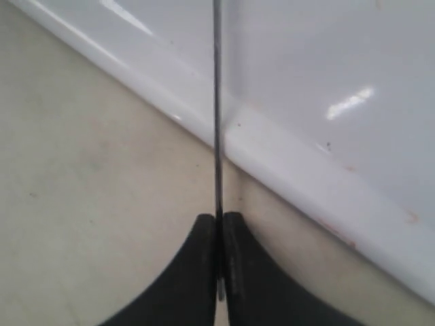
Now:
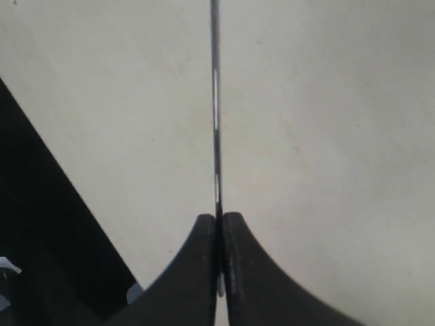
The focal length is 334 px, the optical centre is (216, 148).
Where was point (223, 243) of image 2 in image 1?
on the gripper
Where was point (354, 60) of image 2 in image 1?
[139, 241]
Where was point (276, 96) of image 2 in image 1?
[51, 260]
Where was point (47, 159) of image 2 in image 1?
out of view
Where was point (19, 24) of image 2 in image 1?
out of view
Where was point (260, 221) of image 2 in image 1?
out of view
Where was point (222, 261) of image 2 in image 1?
on the gripper
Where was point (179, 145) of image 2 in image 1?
out of view
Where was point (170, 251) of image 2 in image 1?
out of view
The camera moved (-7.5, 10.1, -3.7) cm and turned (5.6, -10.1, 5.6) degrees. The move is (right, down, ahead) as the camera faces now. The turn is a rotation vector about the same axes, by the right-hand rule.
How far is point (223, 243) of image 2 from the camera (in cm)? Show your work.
In image 1: it moves with the camera, so can't triangulate
Depth ≈ 9.8 cm
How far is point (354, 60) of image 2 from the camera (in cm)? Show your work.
In image 1: (139, 241)
Lens distortion: small
Without the rotation = (139, 241) rotated by (-5.6, 10.1, -5.6) degrees = (209, 279)
Shift in y = 279 − 60 = 219 px
Pixels from centre = 279 − 148 = 131 px
Depth = (focal length × move down − pixels from centre × move ahead) / shift = (334 × 10.1 − 131 × (-3.7)) / 219 = (3373.4 − (-484.7)) / 219 = 3858.1 / 219 = 17.6 cm
